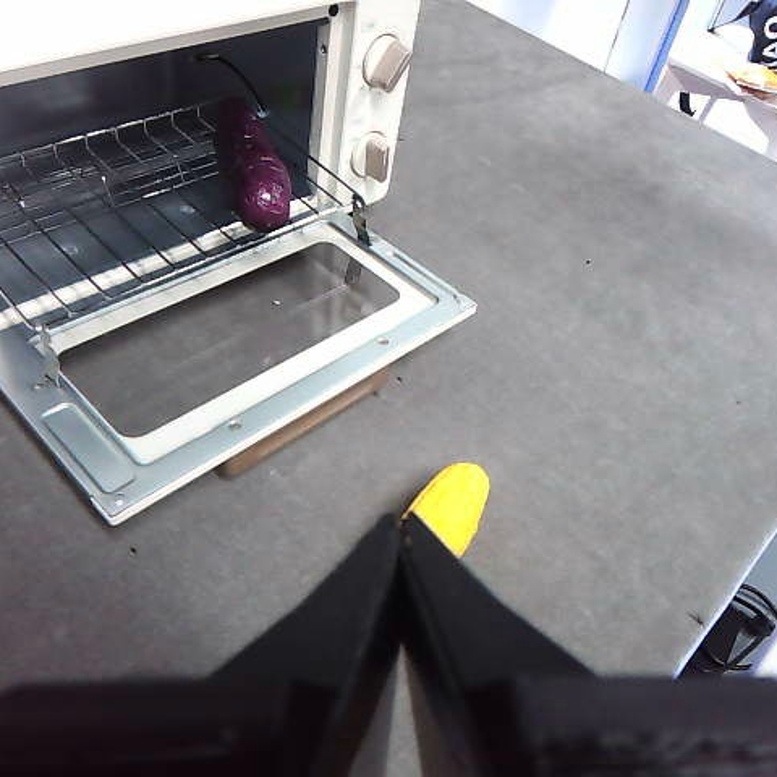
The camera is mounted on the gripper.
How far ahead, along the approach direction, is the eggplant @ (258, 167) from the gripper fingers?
Estimated 38.5 cm.
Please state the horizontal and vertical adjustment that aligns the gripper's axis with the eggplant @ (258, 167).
Approximately 9.1 cm left and 3.9 cm up.
